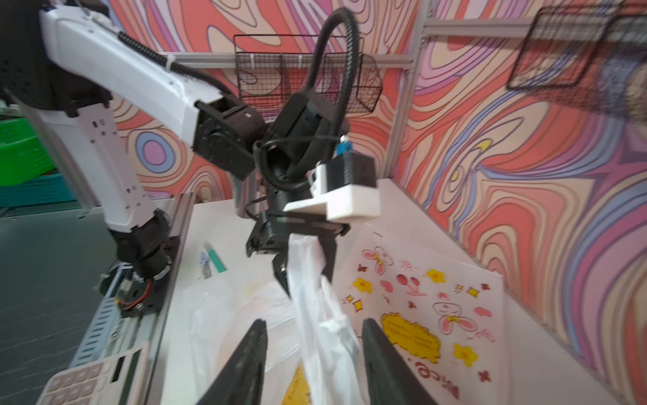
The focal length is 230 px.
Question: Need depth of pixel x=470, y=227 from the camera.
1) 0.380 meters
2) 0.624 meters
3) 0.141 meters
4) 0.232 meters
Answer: 2)

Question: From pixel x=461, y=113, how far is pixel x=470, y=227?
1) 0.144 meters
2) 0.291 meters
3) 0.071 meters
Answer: 2)

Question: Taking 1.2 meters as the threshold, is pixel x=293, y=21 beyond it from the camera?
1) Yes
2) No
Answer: 2)

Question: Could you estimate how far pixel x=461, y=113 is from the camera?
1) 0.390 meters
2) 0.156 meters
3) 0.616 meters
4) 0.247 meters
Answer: 3)

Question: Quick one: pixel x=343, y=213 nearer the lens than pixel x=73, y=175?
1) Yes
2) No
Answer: 1)

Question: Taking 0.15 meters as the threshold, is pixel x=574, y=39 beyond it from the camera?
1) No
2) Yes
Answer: 2)

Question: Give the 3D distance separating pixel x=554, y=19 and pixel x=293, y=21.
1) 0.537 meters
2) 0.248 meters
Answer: 1)

